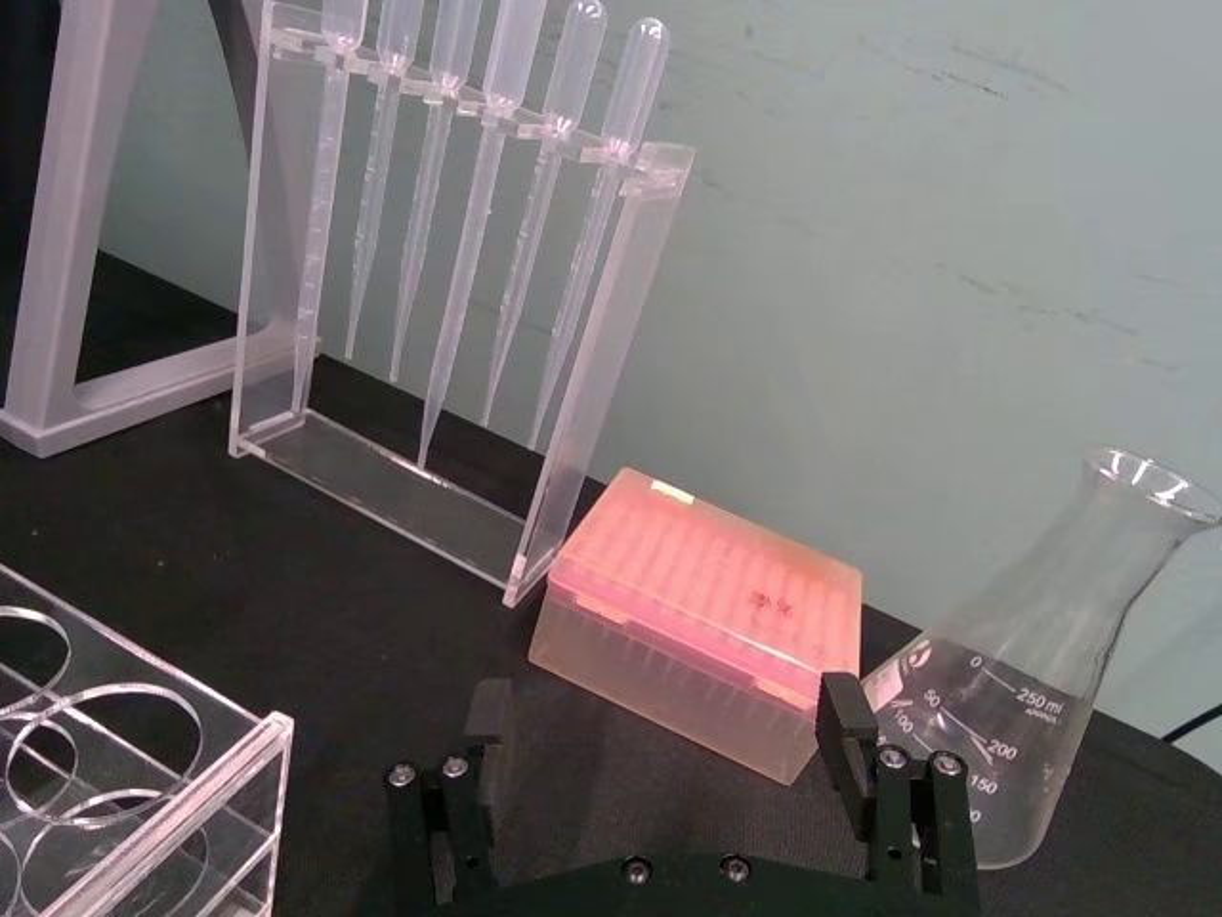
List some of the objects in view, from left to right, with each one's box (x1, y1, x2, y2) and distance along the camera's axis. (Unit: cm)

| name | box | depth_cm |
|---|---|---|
| white plastic frame | [0, 0, 258, 457] | 26.1 |
| clear acrylic pipette stand | [229, 4, 693, 606] | 31.9 |
| clear plastic pipette | [292, 0, 367, 413] | 32.8 |
| clear plastic pipette | [346, 0, 424, 359] | 26.8 |
| clear plastic pipette | [390, 0, 481, 382] | 26.3 |
| clear plastic pipette | [418, 0, 546, 466] | 25.7 |
| clear plastic pipette | [481, 0, 607, 426] | 23.8 |
| clear plastic pipette | [529, 17, 668, 449] | 23.6 |
| pink pipette tip box | [531, 470, 861, 783] | 26.2 |
| glass erlenmeyer flask | [865, 449, 1222, 869] | 24.7 |

